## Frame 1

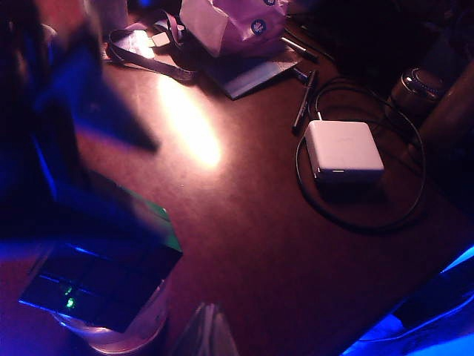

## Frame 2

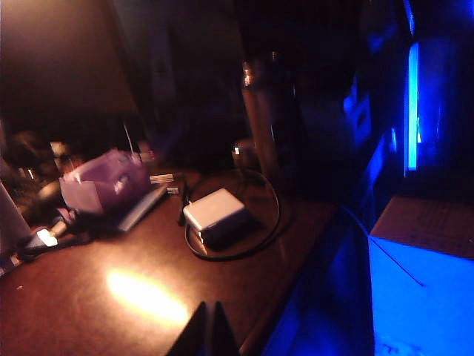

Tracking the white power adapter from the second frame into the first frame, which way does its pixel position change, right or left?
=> Right
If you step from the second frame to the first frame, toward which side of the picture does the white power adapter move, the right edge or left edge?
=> Right edge
